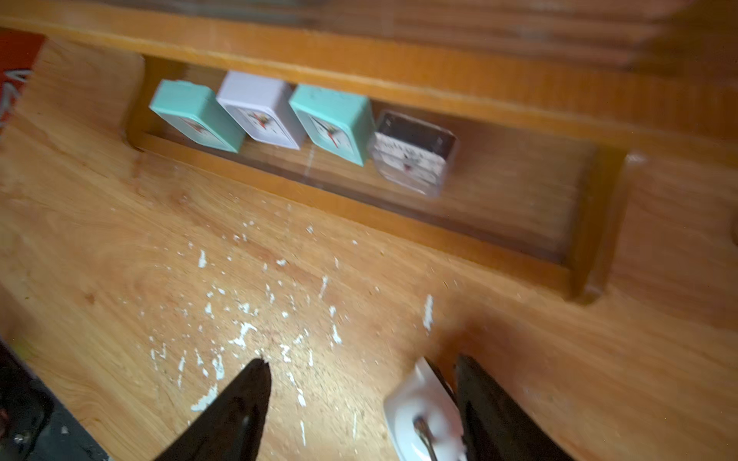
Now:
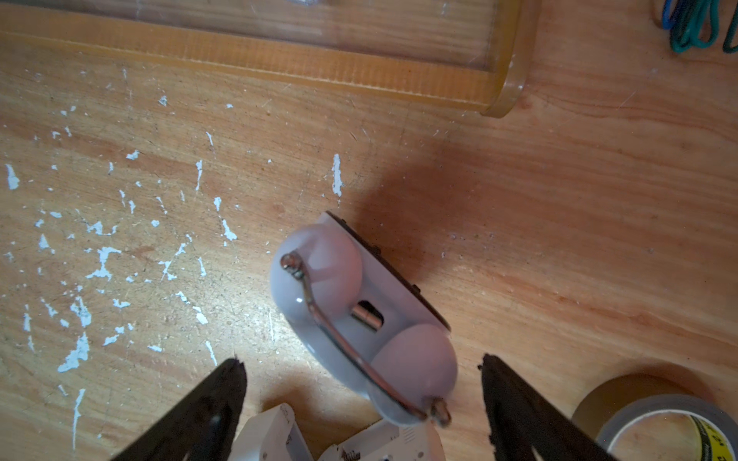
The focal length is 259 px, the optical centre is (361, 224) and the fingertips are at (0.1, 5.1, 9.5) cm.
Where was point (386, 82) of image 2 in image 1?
[481, 260]
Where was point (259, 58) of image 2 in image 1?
[387, 225]
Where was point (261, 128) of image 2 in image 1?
[374, 263]
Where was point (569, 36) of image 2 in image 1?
[649, 242]
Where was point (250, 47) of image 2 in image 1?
[382, 216]
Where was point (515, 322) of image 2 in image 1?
out of view
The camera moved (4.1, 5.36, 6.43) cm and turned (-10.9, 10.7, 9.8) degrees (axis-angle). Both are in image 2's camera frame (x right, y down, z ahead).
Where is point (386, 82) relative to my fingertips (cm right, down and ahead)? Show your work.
Match in image 1: (481, 260)
Lens distortion: small, but non-square pixels can throw off triangulation
Depth ≈ 15.8 cm
Right of the camera ≈ 1.6 cm
Down from the camera ≈ -8.1 cm
From the fingertips = (right, down, depth) - fingertips = (1.6, -8.1, 15.8) - (0.1, 5.1, 9.5) = (1.5, -13.2, 6.3) cm
Is that point where the fingertips would close? no
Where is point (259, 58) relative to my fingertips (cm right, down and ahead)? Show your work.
Match in image 1: (387, 225)
Lens distortion: small, but non-square pixels can throw off triangulation
Depth ≈ 16.4 cm
Right of the camera ≈ -6.5 cm
Down from the camera ≈ -9.8 cm
From the fingertips = (right, down, depth) - fingertips = (-6.5, -9.8, 16.4) - (0.1, 5.1, 9.5) = (-6.6, -14.9, 6.9) cm
Is that point where the fingertips would close? no
